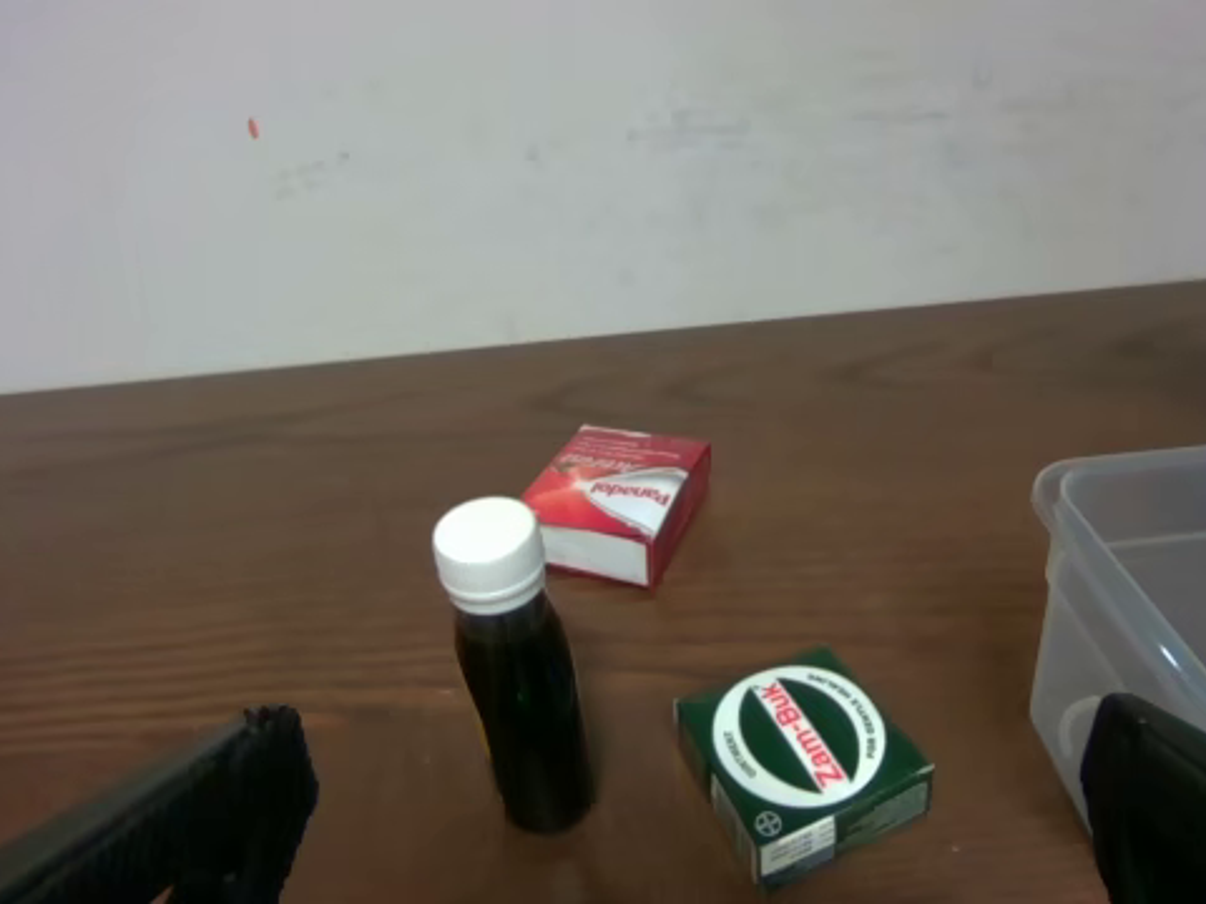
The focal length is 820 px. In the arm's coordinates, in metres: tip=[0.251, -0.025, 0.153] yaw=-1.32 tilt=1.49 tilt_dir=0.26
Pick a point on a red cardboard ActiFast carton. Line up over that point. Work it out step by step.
Red cardboard ActiFast carton: at (611, 498)
Where the gripper would land: below the picture
Offset right in the picture ≈ -0.037 m
Offset up in the picture ≈ 0.244 m
Picture right, in the arm's axes = (cos(yaw), sin(yaw)) = (cos(-1.32), sin(-1.32)) = (0.248, -0.969)
Picture up, in the arm's axes = (-sin(yaw), cos(yaw)) = (0.969, 0.248)
Move = offset right × picture right + offset up × picture up = -0.037 × (0.248, -0.969) + 0.244 × (0.969, 0.248) = (0.227, 0.096) m
New position = tip + move = (0.251, -0.025) + (0.227, 0.096) = (0.478, 0.071) m
Length of the move = √(0.227² + 0.096²) = 0.246 m
Lined up before the move (within 0.02 m)? 0.246 ≥ 0.02, so no
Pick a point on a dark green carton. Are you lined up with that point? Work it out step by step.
Dark green carton: at (812, 774)
Where the gripper would land: below the picture
Offset right in the picture ≈ 0.036 m
Offset up in the picture ≈ 0.099 m
Picture right, in the arm's axes = (cos(yaw), sin(yaw)) = (cos(-1.32), sin(-1.32)) = (0.248, -0.969)
Picture up, in the arm's axes = (-sin(yaw), cos(yaw)) = (0.969, 0.248)
Move = offset right × picture right + offset up × picture up = 0.036 × (0.248, -0.969) + 0.099 × (0.969, 0.248) = (0.105, -0.010) m
New position = tip + move = (0.251, -0.025) + (0.105, -0.010) = (0.356, -0.035) m
Length of the move = √(0.105² + (-0.010)²) = 0.105 m
Lined up (within 0.02 m)? 0.105 ≥ 0.02, so no
